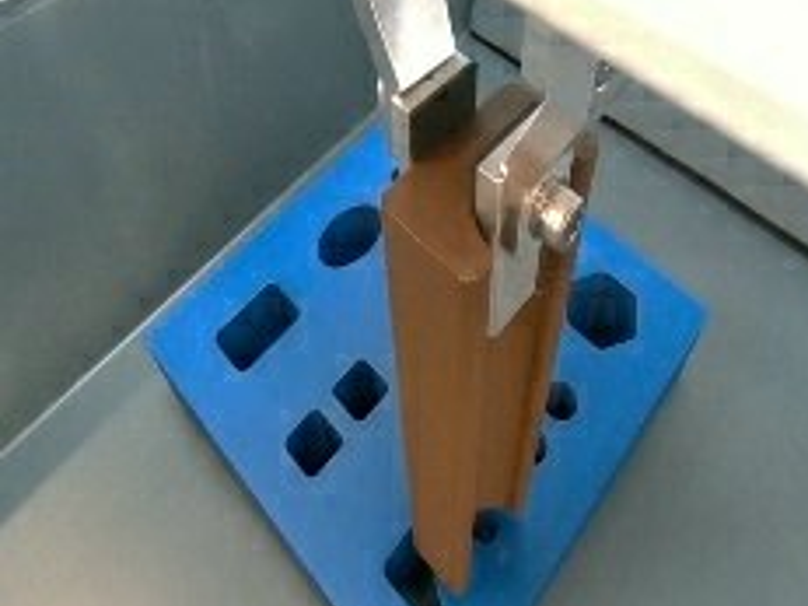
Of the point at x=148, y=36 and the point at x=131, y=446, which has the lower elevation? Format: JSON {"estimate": "point at x=131, y=446"}
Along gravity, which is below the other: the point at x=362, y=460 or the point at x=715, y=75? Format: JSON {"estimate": "point at x=362, y=460"}
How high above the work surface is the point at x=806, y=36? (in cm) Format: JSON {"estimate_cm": 25.8}
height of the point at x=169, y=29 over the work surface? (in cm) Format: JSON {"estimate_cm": 10.8}
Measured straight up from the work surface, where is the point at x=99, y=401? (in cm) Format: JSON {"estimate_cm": 0.0}
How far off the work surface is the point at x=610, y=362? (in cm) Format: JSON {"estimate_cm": 5.1}
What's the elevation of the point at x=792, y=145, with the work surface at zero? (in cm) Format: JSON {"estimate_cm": 25.1}
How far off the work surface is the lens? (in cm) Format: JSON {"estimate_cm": 29.5}
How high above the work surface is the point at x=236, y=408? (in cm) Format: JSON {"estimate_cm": 5.0}
